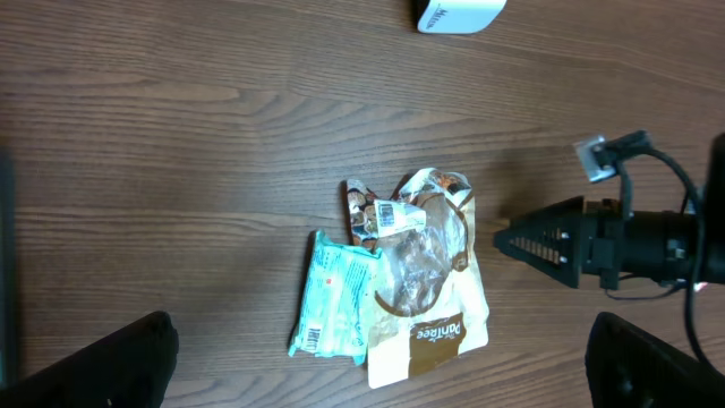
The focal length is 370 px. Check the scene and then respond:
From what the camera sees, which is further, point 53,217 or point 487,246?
point 487,246

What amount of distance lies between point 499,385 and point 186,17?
52.7 centimetres

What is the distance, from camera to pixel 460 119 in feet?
1.409

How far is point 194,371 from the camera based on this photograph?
1.148 feet

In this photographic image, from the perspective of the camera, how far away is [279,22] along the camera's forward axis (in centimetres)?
37.5

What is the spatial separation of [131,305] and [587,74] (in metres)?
0.592

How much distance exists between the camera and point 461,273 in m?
0.408

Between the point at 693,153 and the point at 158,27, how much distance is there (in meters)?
0.710

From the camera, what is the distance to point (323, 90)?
38.6cm

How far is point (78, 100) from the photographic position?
32.6 centimetres

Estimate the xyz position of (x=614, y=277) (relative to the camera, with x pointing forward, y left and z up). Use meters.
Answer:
(0.300, -0.206, -0.059)

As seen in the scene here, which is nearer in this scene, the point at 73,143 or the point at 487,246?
the point at 73,143

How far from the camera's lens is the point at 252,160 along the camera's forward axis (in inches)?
14.41

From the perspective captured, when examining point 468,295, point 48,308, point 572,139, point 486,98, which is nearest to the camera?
point 48,308

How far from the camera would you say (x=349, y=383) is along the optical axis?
0.391 metres

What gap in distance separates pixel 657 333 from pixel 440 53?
0.487m

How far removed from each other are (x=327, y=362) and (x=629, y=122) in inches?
19.78

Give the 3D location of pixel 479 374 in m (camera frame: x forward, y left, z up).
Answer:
(0.433, -0.137, -0.200)

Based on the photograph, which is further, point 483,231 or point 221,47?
point 483,231

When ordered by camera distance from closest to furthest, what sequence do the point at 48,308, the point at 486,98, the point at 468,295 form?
the point at 48,308 < the point at 468,295 < the point at 486,98

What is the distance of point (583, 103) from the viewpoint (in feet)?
1.574

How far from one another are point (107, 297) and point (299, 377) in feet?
0.647

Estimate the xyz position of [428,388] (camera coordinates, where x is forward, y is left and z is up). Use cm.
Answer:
(41.6, -7.4, -20.8)
